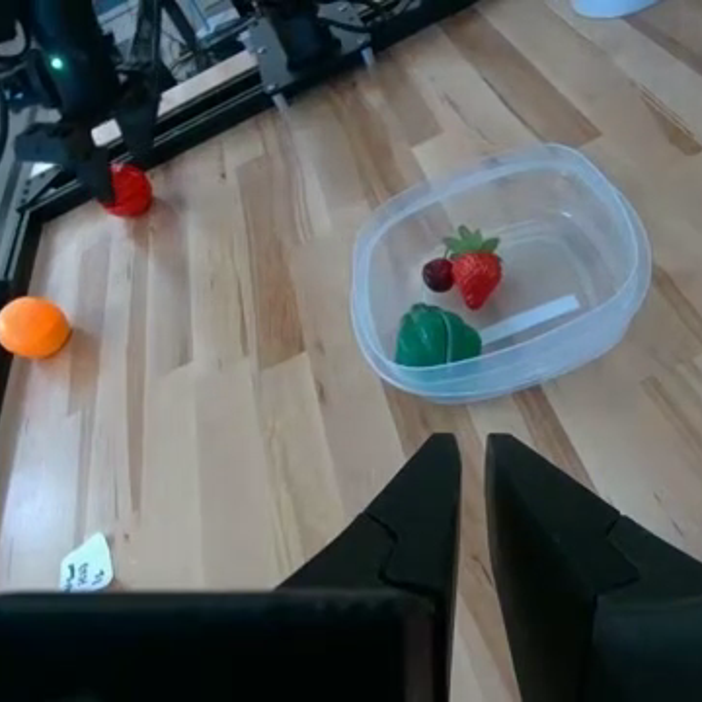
the strawberry at (474, 268) forward distance from tips along the gripper's pointing direction: 0.288 m.
